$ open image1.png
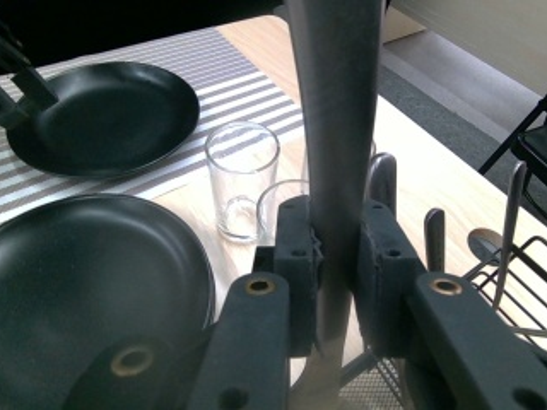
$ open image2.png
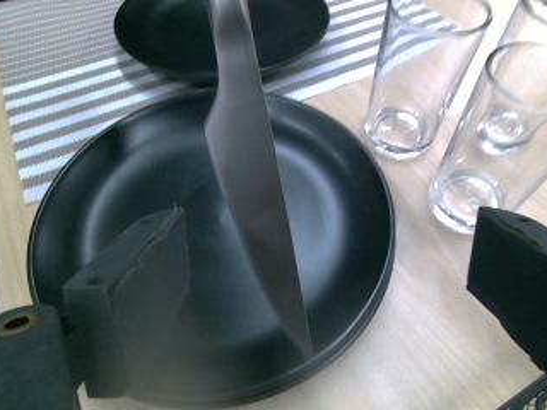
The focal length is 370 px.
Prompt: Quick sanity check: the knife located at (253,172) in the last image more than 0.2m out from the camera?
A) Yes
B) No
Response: B

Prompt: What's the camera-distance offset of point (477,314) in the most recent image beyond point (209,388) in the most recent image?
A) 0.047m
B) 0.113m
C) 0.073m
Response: A

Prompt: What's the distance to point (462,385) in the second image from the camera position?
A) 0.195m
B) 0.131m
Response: A

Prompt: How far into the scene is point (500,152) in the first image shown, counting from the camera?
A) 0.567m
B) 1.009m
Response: B

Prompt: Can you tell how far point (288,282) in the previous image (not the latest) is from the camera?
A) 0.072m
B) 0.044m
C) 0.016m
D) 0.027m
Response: A

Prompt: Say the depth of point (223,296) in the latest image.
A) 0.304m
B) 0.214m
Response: B

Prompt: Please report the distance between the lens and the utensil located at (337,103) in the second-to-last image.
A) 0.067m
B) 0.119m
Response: A

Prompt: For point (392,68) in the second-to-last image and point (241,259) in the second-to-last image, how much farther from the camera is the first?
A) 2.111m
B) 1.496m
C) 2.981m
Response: B

